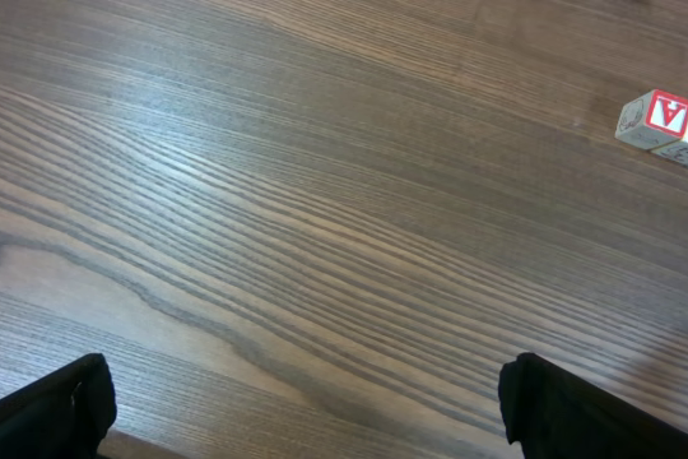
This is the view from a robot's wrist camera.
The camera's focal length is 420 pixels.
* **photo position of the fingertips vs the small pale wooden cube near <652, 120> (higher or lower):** lower
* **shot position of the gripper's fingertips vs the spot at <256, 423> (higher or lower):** higher
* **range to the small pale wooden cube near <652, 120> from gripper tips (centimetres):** 34.1
